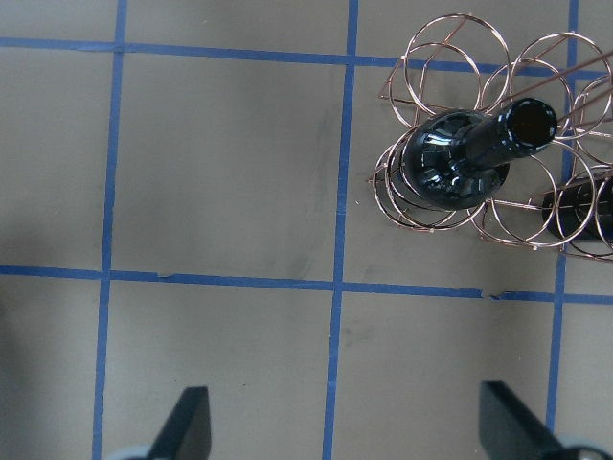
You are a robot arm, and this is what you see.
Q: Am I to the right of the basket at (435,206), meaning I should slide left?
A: Nope
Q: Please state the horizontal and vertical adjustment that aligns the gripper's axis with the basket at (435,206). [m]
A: 0.080 to the right, 0.060 up
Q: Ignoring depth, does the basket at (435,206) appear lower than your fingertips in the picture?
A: Nope
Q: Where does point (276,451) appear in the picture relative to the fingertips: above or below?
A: Below
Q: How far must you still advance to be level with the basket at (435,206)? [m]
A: 0.170
